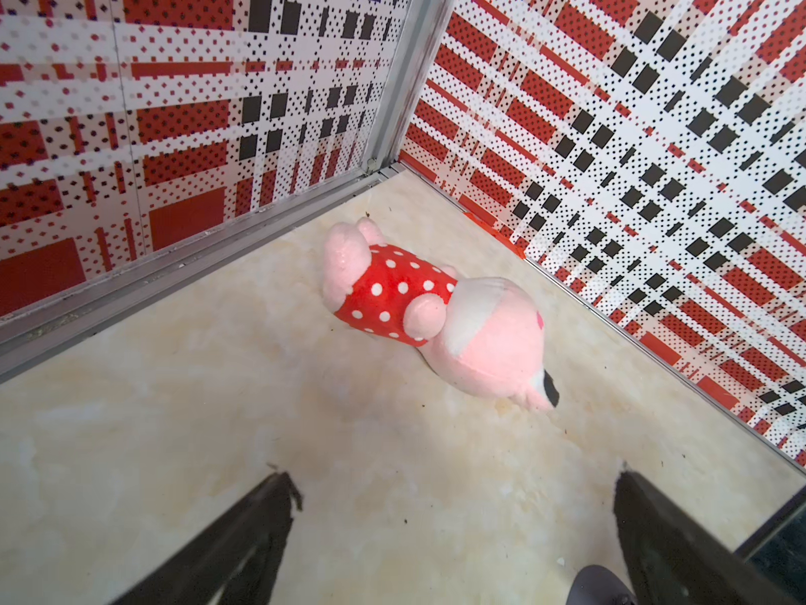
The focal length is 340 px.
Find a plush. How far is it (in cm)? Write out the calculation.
Position in the image: (471, 324)
Edges: (324, 264), (542, 360)
Size in pixels = sqrt((542 - 324)^2 + (360 - 264)^2) = 238 px
Real size ≈ 17.1 cm
Distance = focal length * real size / size in pixels = 340 * 17.1 / 238 = 24.4 cm
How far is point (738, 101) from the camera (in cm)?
36.9
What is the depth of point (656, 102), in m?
0.396
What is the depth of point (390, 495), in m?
0.219
